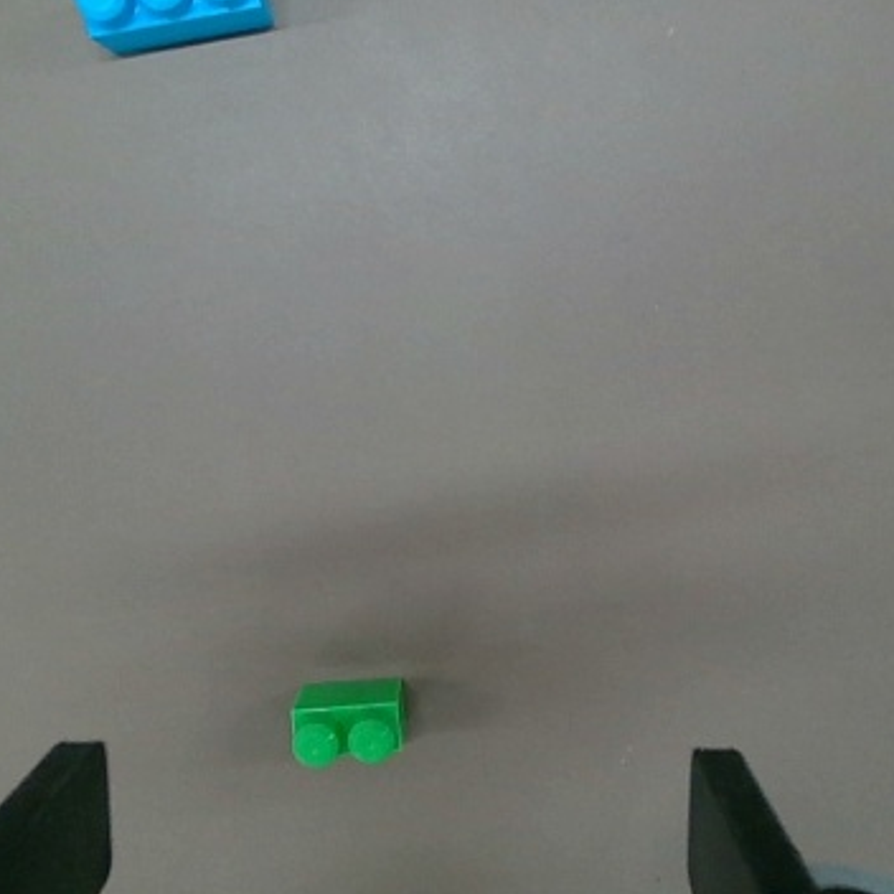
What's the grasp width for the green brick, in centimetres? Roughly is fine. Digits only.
6
